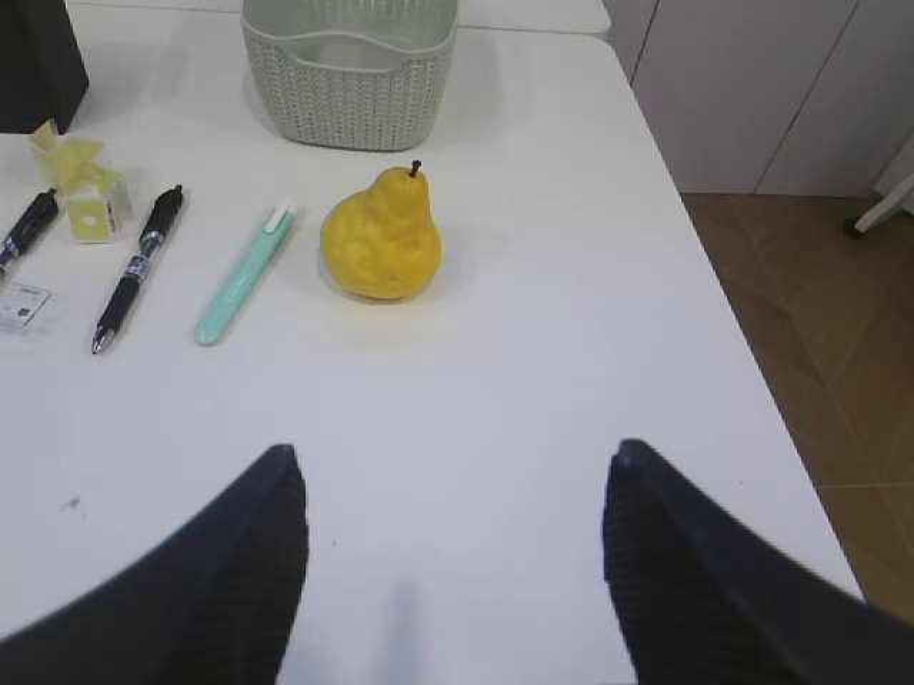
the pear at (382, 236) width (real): 7.0 centimetres
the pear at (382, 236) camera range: 40.6 centimetres
